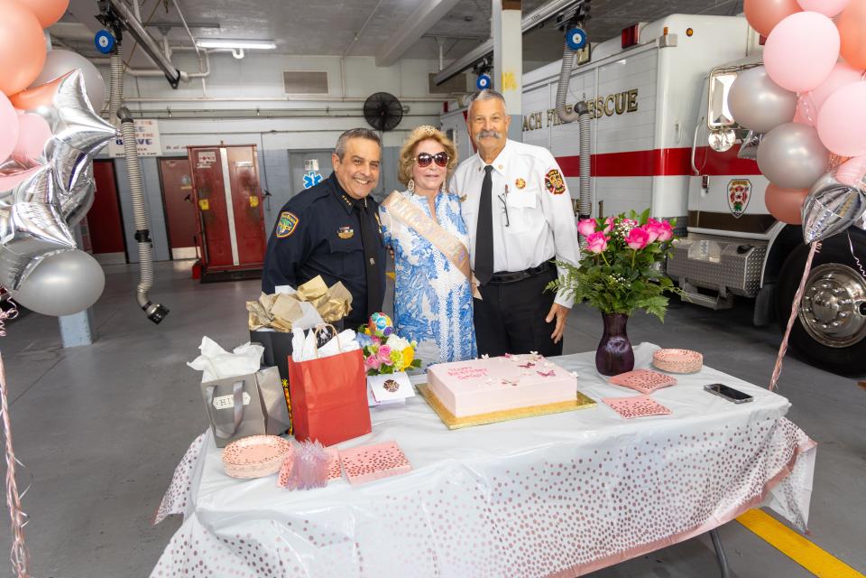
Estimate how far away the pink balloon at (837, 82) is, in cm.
167.0
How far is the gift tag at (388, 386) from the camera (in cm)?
155.5
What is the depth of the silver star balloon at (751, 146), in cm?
212.9
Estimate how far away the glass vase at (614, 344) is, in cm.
177.3
